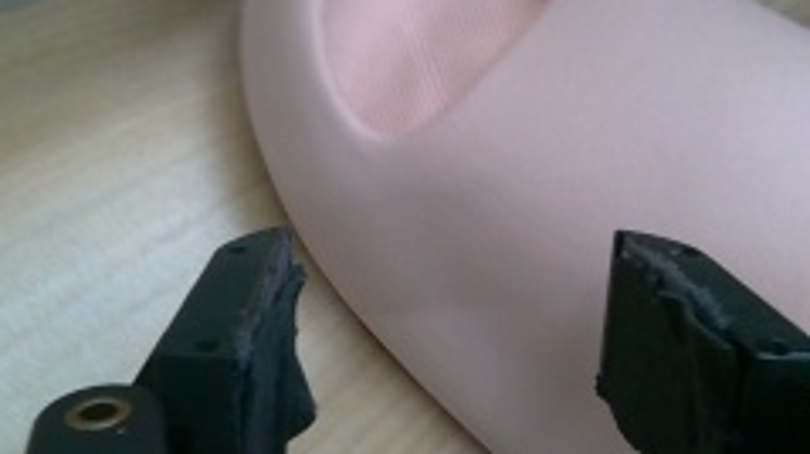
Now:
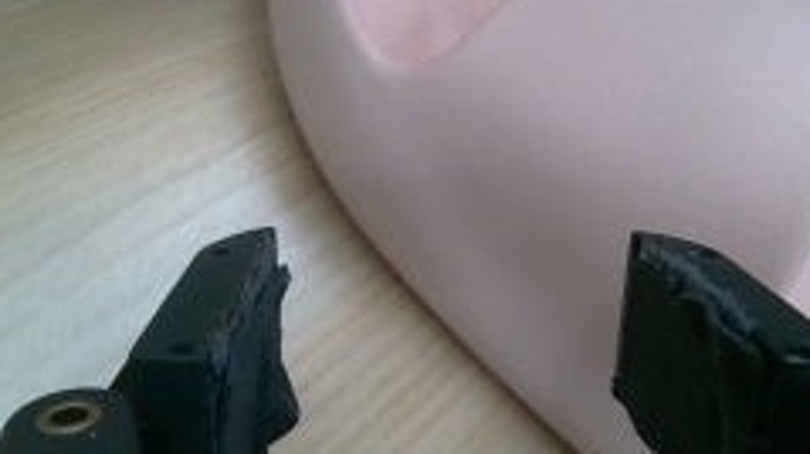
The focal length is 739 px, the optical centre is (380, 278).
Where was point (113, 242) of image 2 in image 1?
[82, 324]
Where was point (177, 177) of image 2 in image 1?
[149, 250]
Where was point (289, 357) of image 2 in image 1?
hidden
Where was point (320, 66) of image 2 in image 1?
[297, 132]
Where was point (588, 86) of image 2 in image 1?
[580, 160]
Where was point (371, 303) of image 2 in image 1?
[356, 374]
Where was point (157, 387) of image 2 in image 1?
on the gripper
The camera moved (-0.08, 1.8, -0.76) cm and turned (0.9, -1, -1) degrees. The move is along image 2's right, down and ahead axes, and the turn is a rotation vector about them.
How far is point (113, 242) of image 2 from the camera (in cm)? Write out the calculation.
Same point in image 1: (82, 324)
Lens distortion: small
Corrected for the turn = (82, 324) rotated by (-0.9, 1, 1) degrees = (96, 330)
Parallax in y = 330 - 242 = 88 px
Pixels from centre = 330 - 278 = 52 px
Depth = (focal length * move down - pixels from centre * move ahead) / parallax = (739 * 1.8 - 52 * (-0.76)) / 88 = (1330.2 - (-39.52)) / 88 = 1369.72 / 88 = 15.6 cm
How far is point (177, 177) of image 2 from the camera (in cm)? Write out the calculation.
Same point in image 1: (149, 250)
Lens distortion: small
Corrected for the turn = (149, 250) rotated by (-0.9, 1, 1) degrees = (164, 258)
Parallax in y = 258 - 177 = 81 px
Pixels from centre = 258 - 278 = -20 px
Depth = (focal length * move down - pixels from centre * move ahead) / parallax = (739 * 1.8 - (-20) * (-0.76)) / 81 = (1330.2 - 15.2) / 81 = 1315 / 81 = 16.2 cm
